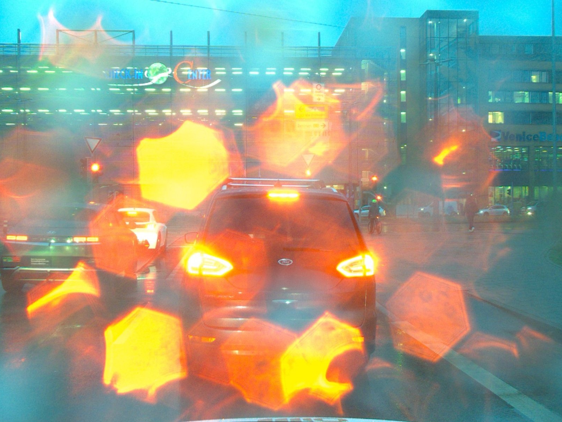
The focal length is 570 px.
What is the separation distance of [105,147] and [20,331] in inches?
676

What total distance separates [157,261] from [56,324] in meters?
8.22

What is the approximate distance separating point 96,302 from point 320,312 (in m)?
6.09

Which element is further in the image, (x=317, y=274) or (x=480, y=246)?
(x=480, y=246)

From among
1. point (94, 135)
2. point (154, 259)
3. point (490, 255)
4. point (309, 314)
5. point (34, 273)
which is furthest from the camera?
point (94, 135)

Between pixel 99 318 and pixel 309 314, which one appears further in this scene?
pixel 99 318

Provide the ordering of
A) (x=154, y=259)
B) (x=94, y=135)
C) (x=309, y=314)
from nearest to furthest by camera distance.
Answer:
(x=309, y=314) < (x=154, y=259) < (x=94, y=135)

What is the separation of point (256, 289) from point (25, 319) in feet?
20.8

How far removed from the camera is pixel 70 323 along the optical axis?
9.52m

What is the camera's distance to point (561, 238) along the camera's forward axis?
68.9 ft

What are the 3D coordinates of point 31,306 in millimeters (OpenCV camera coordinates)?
(-4167, 1509, 9403)

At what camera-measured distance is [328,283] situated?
470 cm

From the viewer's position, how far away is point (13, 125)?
3117 inches

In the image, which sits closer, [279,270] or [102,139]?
[279,270]

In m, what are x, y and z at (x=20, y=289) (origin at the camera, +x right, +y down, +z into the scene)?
(-4.34, 1.24, 9.42)

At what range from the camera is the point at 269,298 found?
15.3ft

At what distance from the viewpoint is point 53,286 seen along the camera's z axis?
956cm

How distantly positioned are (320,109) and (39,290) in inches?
771

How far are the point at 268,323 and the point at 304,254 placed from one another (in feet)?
2.00

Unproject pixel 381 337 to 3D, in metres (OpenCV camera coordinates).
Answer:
(0.84, 1.00, 4.73)

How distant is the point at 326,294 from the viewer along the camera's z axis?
473cm

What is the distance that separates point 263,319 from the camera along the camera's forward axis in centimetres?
461

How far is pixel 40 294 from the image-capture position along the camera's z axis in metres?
9.56
